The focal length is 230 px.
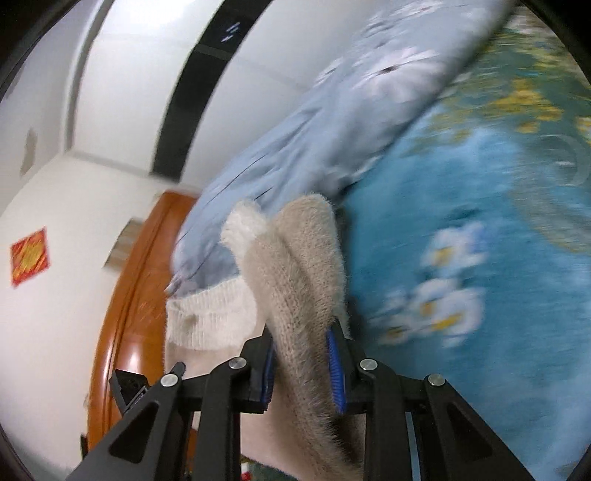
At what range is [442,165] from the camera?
0.968 ft

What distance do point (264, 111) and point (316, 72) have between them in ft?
1.35

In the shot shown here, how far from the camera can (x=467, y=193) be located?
250 millimetres

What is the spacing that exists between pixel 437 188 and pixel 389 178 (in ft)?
0.41

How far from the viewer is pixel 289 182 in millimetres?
605

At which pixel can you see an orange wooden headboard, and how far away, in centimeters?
(129, 296), 82.7 centimeters

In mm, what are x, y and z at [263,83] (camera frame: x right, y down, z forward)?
(-220, -1076, 1066)

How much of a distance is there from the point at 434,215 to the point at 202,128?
1553mm

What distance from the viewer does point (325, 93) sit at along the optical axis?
0.68 metres

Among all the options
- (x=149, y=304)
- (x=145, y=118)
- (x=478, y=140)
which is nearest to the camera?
(x=478, y=140)

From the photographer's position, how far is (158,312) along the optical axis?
84.3 cm

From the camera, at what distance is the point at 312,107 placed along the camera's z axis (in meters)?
0.72

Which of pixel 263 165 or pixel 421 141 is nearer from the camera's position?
pixel 421 141

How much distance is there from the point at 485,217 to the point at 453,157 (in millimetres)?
123

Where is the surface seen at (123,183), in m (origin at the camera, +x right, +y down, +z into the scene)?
(-1.418, -0.626, 1.360)

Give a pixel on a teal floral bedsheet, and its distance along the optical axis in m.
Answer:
(480,241), 0.223 m

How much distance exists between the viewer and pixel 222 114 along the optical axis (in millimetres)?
1209

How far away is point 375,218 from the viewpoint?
0.41 metres

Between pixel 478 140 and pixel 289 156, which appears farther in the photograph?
pixel 289 156
